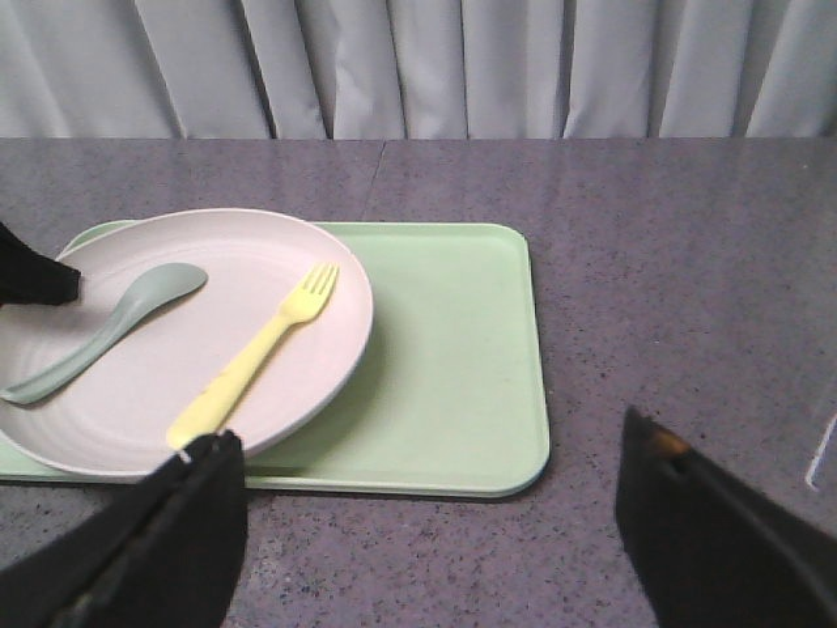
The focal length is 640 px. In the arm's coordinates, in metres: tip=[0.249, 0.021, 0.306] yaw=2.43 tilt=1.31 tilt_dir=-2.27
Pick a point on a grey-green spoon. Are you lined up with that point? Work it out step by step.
Grey-green spoon: pixel (166, 281)
Where the gripper would land if lowered vertically: below the image
Offset right in the image ≈ -0.202 m
Offset up in the image ≈ 0.325 m
Image right, in the arm's axes = (cos(yaw), sin(yaw)) = (cos(2.43), sin(2.43)) = (-0.757, 0.653)
Image up, in the arm's axes = (-sin(yaw), cos(yaw)) = (-0.653, -0.757)
Move = offset right × image right + offset up × image up = -0.202 × (-0.757, 0.653) + 0.325 × (-0.653, -0.757) = (-0.059, -0.378) m
New position = tip + move = (0.249, 0.021) + (-0.059, -0.378) = (0.190, -0.357) m
Distance to move = √((-0.059)² + (-0.378)²) = 0.383 m
Lined up (within 0.02 m)? 0.383 ≥ 0.02, so no
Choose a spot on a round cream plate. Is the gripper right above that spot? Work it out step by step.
Round cream plate: pixel (100, 428)
Where the gripper would land if lowered vertically: below the image
Offset right in the image ≈ -0.208 m
Offset up in the image ≈ 0.197 m
Image right, in the arm's axes = (cos(yaw), sin(yaw)) = (cos(2.43), sin(2.43)) = (-0.757, 0.653)
Image up, in the arm's axes = (-sin(yaw), cos(yaw)) = (-0.653, -0.757)
Move = offset right × image right + offset up × image up = -0.208 × (-0.757, 0.653) + 0.197 × (-0.653, -0.757) = (0.029, -0.285) m
New position = tip + move = (0.249, 0.021) + (0.029, -0.285) = (0.278, -0.264) m
Distance to move = √(0.029² + (-0.285)²) = 0.286 m
Lined up (within 0.02 m)? 0.286 ≥ 0.02, so no
